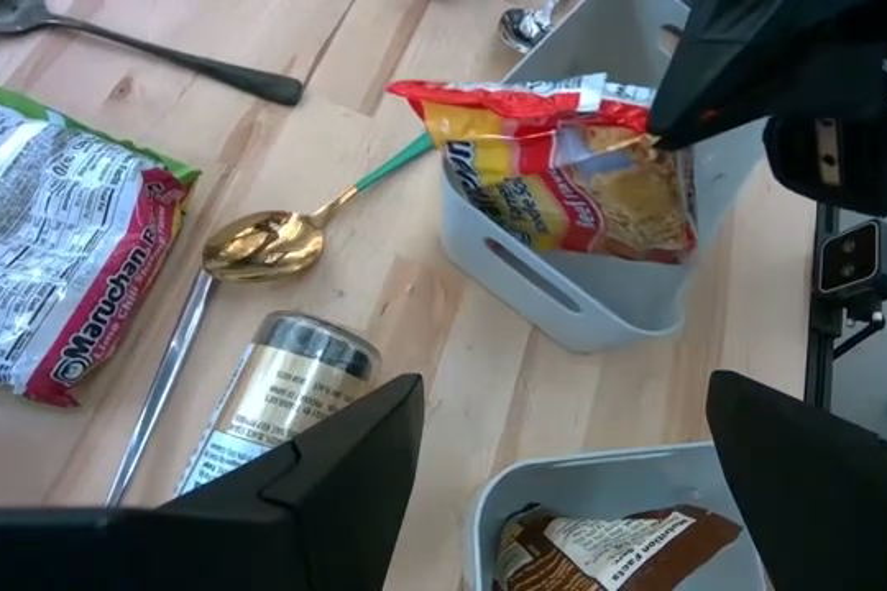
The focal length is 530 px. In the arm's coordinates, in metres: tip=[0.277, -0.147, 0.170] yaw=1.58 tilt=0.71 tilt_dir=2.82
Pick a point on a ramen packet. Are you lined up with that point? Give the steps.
Ramen packet: at (559, 166)
Going straight down, the gripper lands at: (443, 442)
Error right in the image ≈ 0.021 m
Error up in the image ≈ 0.092 m
Image right, in the arm's axes = (cos(yaw), sin(yaw)) = (cos(1.58), sin(1.58)) = (-0.009, 1.000)
Image up, in the arm's axes = (-sin(yaw), cos(yaw)) = (-1.000, -0.009)
Move = error right × image right + error up × image up = 0.021 × (-0.009, 1.000) + 0.092 × (-1.000, -0.009) = (-0.092, 0.020) m
Goal = tip + move = (0.277, -0.147) + (-0.092, 0.020) = (0.185, -0.127) m
Length of the move = √((-0.092)² + 0.020²) = 0.094 m
Lined up (within 0.02 m)? 0.094 ≥ 0.02, so no
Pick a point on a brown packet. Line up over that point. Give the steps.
Brown packet: at (636, 552)
Going straight down, the gripper lands at: (443, 442)
Error right in the image ≈ 0.056 m
Error up in the image ≈ -0.042 m
Image right, in the arm's axes = (cos(yaw), sin(yaw)) = (cos(1.58), sin(1.58)) = (-0.009, 1.000)
Image up, in the arm's axes = (-sin(yaw), cos(yaw)) = (-1.000, -0.009)
Move = error right × image right + error up × image up = 0.056 × (-0.009, 1.000) + (-0.042) × (-1.000, -0.009) = (0.041, 0.056) m
Goal = tip + move = (0.277, -0.147) + (0.041, 0.056) = (0.318, -0.091) m
Length of the move = √(0.041² + 0.056²) = 0.069 m
Already lined up (within 0.02 m)? 0.069 ≥ 0.02, so no
